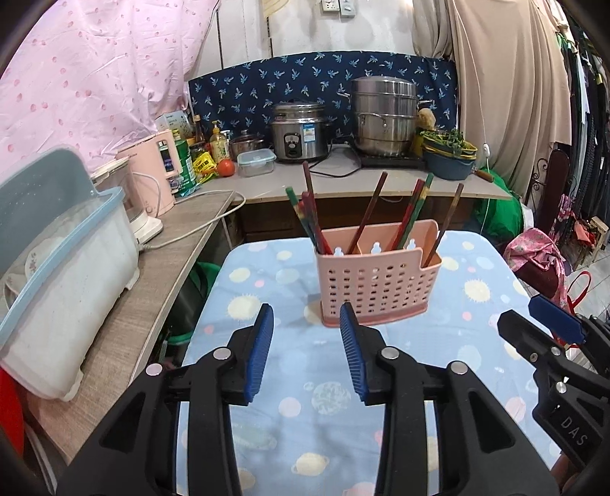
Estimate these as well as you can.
Question: I'd like the distance from the camera to the crowded kitchen counter @ [297, 179].
(1) 80.3 centimetres (2) 113.7 centimetres
Answer: 1

Question: Compute the depth difference, the tomato @ [226, 167] minus the worktop @ [328, 427].
(1) 214.9 centimetres (2) 118.8 centimetres (3) 65.7 centimetres
Answer: 3

Question: In this picture, how far from the camera is the steel steamer @ [383, 116]?
(1) 109.1 centimetres (2) 73.2 centimetres (3) 49.1 centimetres
Answer: 2

Question: How much more distant from the viewpoint is the rice cooker @ [299, 132] than the pink caddy @ [376, 284]?
(1) 114.2 centimetres (2) 54.8 centimetres (3) 237.9 centimetres
Answer: 2

Question: Which is nearer to the camera, would you say: point [315, 176] or point [332, 433]?
(1) point [315, 176] (2) point [332, 433]
Answer: 2

Question: What's the camera depth reading for point [414, 145]?
(1) 84.8 centimetres (2) 57.5 centimetres
Answer: 1

Question: The crowded kitchen counter @ [297, 179] to the worktop @ [328, 427], how far?
(1) 73.9 centimetres (2) 37.9 centimetres
Answer: 1

Question: Pick the farther one: point [147, 86] or point [422, 86].
(1) point [147, 86] (2) point [422, 86]
Answer: 2

